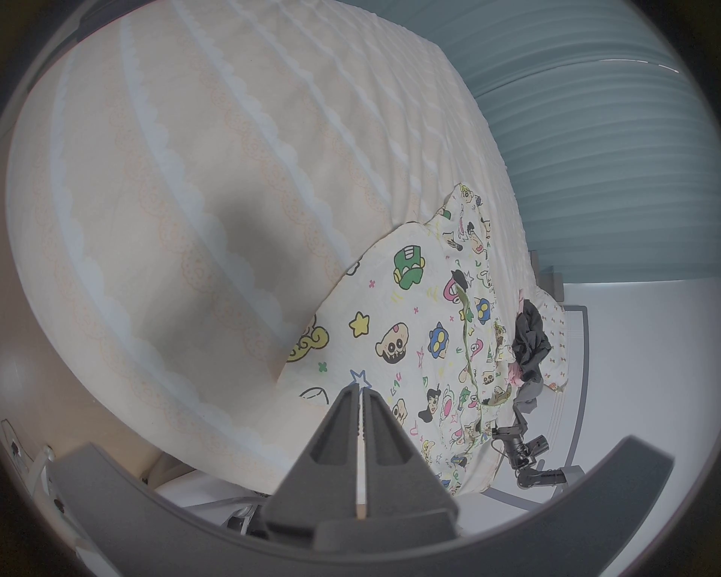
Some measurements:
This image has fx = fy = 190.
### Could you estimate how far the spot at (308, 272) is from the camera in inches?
Approx. 5.4 inches.

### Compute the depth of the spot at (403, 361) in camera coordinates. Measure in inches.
Approx. 7.7 inches.

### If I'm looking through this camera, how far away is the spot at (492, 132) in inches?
Approx. 35.1 inches.

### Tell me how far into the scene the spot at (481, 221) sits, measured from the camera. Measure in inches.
Approx. 13.6 inches.

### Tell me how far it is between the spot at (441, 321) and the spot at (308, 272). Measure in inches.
Approx. 7.3 inches.

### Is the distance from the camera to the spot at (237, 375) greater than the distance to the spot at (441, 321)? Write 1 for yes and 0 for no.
0

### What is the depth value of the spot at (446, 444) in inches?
Approx. 10.7 inches.

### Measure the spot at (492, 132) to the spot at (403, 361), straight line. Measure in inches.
Approx. 60.3 inches.

